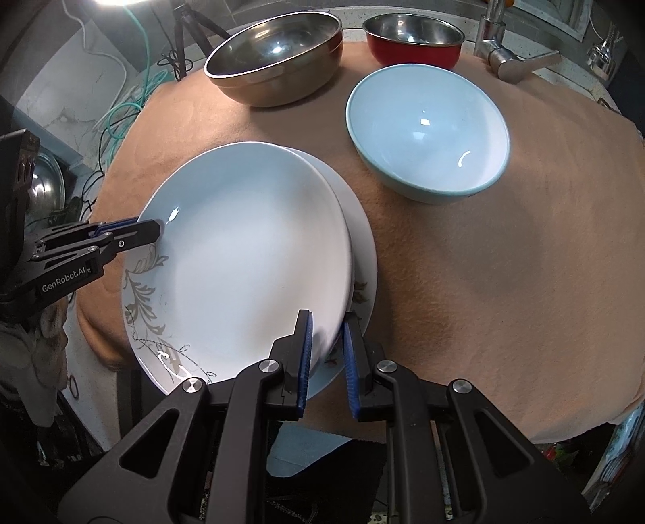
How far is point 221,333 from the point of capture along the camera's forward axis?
0.155 m

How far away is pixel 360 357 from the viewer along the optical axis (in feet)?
0.266

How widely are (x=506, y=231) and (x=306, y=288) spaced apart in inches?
6.24

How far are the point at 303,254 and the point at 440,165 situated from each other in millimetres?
117

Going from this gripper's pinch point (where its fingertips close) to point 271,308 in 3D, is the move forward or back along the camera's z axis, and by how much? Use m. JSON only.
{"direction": "forward", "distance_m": 0.020}

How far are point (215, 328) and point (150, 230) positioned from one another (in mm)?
92

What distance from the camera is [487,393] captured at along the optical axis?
0.442 ft

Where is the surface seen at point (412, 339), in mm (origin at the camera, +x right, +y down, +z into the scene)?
(60, 56, 154)

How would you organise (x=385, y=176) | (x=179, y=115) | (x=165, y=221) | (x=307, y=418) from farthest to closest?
(x=179, y=115) → (x=165, y=221) → (x=307, y=418) → (x=385, y=176)

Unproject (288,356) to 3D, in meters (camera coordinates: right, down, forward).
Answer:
(-0.013, 0.037, 0.085)

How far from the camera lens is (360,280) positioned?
140 mm

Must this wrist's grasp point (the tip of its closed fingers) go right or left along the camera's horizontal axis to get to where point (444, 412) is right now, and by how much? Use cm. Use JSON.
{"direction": "right", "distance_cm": 3.7}

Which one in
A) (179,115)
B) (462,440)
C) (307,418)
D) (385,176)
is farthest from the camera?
(179,115)

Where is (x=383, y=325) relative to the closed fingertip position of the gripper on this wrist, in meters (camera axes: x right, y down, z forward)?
(0.039, 0.010, 0.030)

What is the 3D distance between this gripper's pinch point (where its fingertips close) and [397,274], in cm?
6.6

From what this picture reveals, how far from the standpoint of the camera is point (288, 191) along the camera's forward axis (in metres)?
0.152

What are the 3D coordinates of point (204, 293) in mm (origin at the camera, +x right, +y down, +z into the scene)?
(-87, 28, 166)

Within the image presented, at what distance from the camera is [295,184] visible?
5.74 inches

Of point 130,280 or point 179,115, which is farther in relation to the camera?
point 179,115

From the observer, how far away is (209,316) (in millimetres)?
160

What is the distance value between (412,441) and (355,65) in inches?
12.82

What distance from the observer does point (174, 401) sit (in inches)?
2.17

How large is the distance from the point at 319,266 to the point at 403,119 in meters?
0.126

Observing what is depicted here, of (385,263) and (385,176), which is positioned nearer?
(385,176)

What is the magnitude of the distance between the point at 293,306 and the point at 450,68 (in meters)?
0.273

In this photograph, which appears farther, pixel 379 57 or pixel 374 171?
pixel 379 57

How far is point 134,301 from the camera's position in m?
0.152
